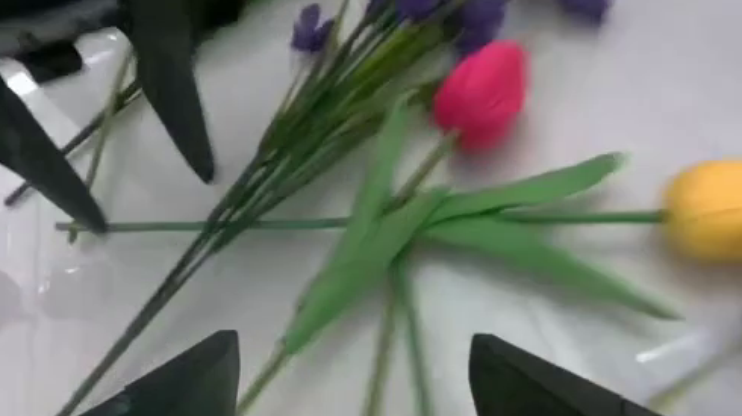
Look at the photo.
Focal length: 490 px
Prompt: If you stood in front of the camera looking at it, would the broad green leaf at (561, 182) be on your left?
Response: yes

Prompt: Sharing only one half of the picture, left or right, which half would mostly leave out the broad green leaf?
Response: left

